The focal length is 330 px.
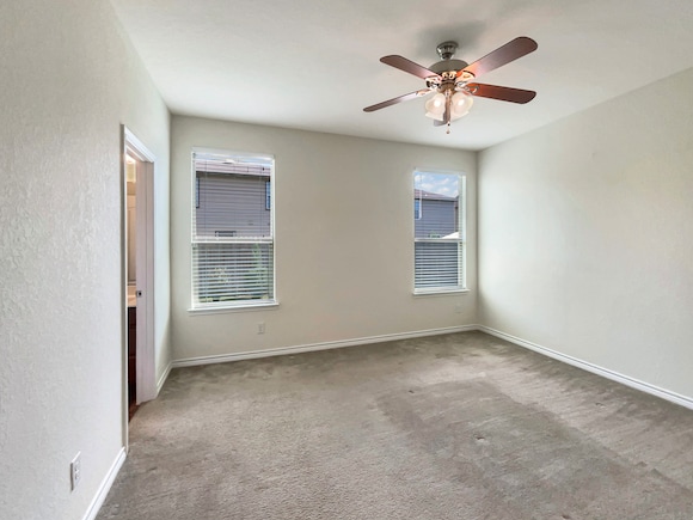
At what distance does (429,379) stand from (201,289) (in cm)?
262

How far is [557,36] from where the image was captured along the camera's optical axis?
83.9 inches

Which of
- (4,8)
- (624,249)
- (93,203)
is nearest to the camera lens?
(4,8)

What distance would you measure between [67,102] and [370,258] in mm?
3271

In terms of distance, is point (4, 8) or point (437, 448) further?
point (437, 448)

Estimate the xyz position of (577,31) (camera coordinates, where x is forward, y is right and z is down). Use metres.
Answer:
(2.08, 1.47, -1.45)

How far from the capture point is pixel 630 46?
2.22 m

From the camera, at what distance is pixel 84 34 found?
5.32ft

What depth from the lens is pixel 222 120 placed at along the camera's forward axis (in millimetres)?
3673

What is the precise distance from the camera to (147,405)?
275cm

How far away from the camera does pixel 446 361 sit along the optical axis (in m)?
3.64

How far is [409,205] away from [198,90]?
2.72 meters

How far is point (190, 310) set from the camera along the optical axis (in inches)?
142

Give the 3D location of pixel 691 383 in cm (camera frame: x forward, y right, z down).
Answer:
(252, 276, 99)

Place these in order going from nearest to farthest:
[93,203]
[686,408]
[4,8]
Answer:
1. [4,8]
2. [93,203]
3. [686,408]

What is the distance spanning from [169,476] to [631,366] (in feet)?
12.5

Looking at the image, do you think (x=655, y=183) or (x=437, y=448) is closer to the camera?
(x=437, y=448)

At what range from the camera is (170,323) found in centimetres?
349

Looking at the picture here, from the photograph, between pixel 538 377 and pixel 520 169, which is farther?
pixel 520 169

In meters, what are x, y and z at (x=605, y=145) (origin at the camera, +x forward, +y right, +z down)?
(3.14, 2.51, -1.11)

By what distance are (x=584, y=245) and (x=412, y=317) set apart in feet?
7.11

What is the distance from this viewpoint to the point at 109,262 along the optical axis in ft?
6.27

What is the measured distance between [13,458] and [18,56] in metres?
1.31
